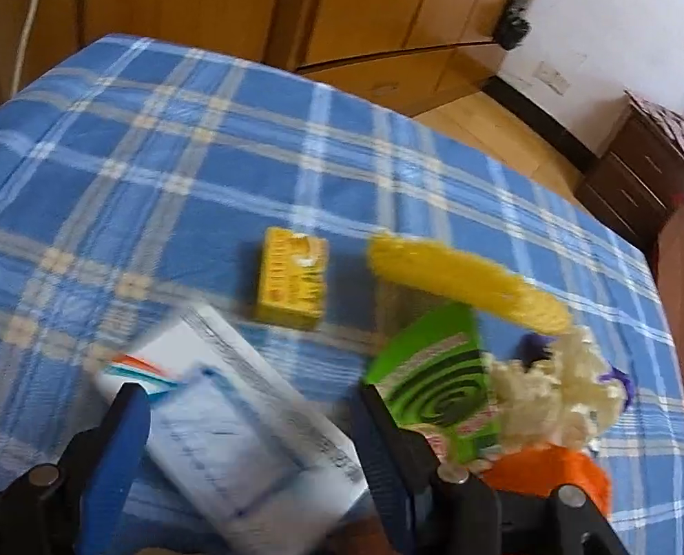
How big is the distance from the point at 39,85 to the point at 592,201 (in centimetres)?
195.3

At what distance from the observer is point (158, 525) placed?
11.4cm

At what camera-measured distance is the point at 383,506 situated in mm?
84

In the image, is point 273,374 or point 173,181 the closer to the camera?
point 273,374

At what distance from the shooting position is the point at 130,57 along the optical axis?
0.264m

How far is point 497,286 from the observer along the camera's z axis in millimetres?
146

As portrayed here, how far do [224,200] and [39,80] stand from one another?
0.178 metres

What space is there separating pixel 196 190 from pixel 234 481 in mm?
145

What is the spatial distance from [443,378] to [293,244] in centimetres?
8.6

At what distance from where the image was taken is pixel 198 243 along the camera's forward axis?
0.187 meters

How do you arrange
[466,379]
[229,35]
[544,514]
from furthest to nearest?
1. [229,35]
2. [466,379]
3. [544,514]

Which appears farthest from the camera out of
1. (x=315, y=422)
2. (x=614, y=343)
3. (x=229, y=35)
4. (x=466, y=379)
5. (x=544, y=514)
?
(x=229, y=35)

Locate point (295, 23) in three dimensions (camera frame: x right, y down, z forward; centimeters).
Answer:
(-6.5, -46.9, 68.0)

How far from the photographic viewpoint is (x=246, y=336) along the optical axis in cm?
16.9

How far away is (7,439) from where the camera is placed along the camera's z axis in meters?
0.107

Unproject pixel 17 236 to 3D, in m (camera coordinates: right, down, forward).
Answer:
(-0.146, -0.020, 0.151)

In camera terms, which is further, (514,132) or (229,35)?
(514,132)

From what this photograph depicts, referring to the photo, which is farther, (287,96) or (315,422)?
(287,96)

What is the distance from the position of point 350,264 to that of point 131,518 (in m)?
0.151

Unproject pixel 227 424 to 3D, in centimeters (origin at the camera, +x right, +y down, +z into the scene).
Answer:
(-3.6, 4.9, 13.0)

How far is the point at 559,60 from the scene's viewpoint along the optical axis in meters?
1.692

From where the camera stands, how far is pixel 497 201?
302 millimetres

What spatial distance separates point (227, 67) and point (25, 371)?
26.1cm
